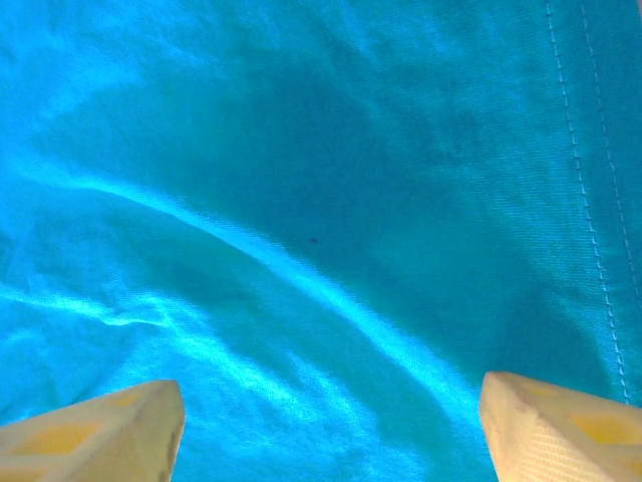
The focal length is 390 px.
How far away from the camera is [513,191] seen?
0.09 metres

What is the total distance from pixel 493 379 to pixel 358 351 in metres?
0.04

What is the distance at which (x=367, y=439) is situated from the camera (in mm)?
122

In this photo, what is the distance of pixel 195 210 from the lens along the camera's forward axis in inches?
4.98

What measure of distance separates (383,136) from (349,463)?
103 mm

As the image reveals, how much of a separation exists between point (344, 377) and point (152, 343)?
0.252 feet

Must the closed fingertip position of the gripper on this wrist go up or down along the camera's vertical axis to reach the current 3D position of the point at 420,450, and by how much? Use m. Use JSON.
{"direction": "down", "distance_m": 0.026}

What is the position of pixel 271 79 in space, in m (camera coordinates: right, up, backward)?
(-0.015, 0.045, -0.109)

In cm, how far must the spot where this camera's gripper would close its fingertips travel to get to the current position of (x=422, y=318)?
3.3

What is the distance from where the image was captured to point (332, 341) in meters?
0.12

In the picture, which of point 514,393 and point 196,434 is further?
point 196,434

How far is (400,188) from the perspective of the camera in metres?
0.10

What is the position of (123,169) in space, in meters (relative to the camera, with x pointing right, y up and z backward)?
(-0.070, 0.025, -0.135)

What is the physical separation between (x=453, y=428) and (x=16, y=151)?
0.19m

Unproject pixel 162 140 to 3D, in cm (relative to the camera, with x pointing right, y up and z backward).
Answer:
(-5.3, 3.3, -12.8)

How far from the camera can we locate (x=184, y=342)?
141 mm

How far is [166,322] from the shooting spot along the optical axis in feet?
0.46

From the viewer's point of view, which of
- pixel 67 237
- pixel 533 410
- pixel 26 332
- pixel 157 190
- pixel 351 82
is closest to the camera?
pixel 533 410

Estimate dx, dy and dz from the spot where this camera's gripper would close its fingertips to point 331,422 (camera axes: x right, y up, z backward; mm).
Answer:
(1, -22, -34)

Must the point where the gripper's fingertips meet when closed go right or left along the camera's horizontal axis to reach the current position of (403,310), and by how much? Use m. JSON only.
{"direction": "right", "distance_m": 0.021}

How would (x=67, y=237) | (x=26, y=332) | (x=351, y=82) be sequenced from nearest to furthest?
(x=351, y=82) < (x=67, y=237) < (x=26, y=332)

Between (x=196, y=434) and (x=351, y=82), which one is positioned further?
(x=196, y=434)

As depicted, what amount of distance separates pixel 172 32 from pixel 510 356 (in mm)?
134

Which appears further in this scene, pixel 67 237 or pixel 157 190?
pixel 67 237

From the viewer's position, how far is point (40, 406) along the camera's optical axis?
7.32 inches

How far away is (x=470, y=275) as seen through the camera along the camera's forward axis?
0.330 ft

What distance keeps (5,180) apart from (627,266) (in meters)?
0.22
